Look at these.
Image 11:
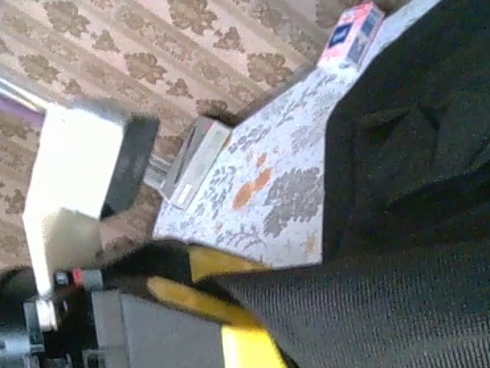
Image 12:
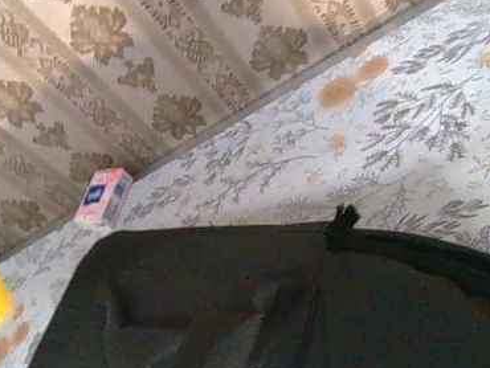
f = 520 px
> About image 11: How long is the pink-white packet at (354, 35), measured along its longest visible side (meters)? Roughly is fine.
0.08 meters end to end.
